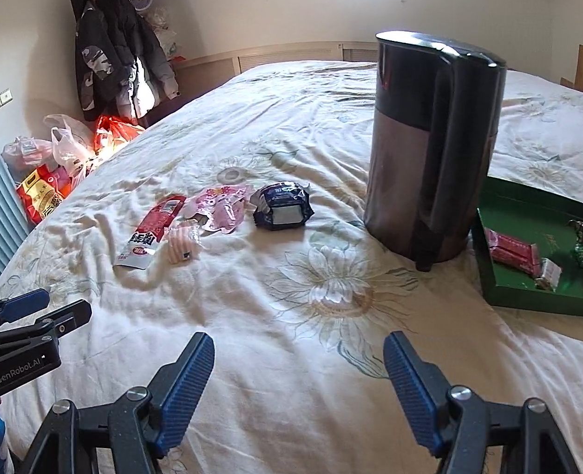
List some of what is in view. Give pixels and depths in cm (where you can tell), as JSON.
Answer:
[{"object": "green tray", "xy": [558, 299]}, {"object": "dark kettle", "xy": [435, 143], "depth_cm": 21.3}]

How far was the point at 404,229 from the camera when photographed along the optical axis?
0.298 m

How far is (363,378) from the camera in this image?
0.188 meters

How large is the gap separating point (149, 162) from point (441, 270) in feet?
1.930

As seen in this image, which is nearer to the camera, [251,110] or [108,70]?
[251,110]

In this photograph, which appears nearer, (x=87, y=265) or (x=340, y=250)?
(x=340, y=250)

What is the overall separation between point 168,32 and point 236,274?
239.0 cm

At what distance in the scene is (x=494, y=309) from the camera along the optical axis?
0.772ft

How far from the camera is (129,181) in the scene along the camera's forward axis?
0.507m

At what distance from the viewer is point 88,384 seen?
0.637 ft

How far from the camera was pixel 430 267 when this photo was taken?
0.288 metres

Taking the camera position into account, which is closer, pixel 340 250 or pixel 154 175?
pixel 340 250

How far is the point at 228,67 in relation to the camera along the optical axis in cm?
196.7

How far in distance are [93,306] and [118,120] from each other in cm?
166.3

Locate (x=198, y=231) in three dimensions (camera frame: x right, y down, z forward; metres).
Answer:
(-0.119, -0.008, 0.354)

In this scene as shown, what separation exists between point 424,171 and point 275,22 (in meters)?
2.081

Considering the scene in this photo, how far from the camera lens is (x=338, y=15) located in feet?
4.997

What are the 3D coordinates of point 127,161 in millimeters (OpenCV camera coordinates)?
(-408, -195, 615)
